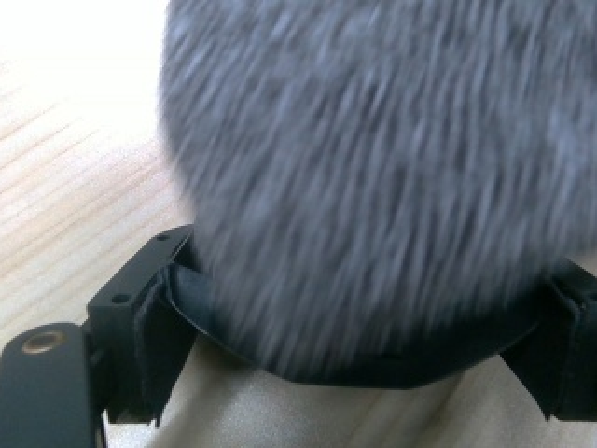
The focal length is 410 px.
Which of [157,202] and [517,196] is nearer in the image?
[517,196]

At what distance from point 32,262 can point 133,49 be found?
3.60 inches

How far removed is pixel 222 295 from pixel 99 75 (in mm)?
126

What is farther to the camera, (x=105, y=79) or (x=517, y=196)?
(x=105, y=79)

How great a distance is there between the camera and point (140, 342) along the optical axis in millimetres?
63

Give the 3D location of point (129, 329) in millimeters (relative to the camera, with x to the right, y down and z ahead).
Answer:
(-26, 16, 62)

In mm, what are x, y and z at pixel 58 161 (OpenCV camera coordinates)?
(-77, -20, 130)

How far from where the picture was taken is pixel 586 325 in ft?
0.197

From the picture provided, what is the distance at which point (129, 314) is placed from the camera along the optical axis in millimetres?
61

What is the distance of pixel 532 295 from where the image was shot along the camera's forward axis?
0.068m

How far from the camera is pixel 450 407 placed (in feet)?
0.303

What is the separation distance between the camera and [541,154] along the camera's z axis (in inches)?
2.57

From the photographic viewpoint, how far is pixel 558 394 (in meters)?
0.064

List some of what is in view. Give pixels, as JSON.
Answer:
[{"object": "grey cloth", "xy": [424, 176]}]

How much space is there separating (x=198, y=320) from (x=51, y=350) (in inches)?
0.84

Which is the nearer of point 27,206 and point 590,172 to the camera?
point 590,172

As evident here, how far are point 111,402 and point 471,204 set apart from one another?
0.218ft

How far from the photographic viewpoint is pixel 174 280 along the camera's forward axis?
7.1 cm
